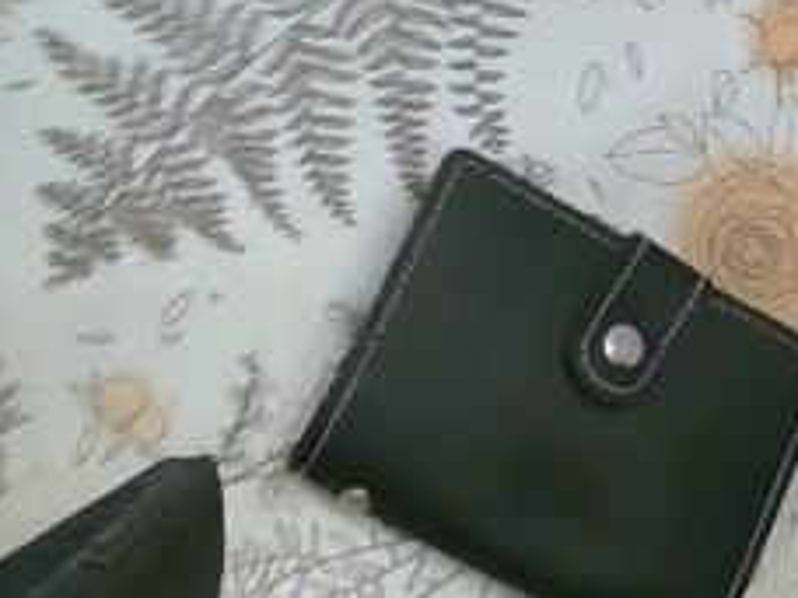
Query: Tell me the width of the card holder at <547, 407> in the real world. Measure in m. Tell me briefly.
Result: roughly 0.102 m
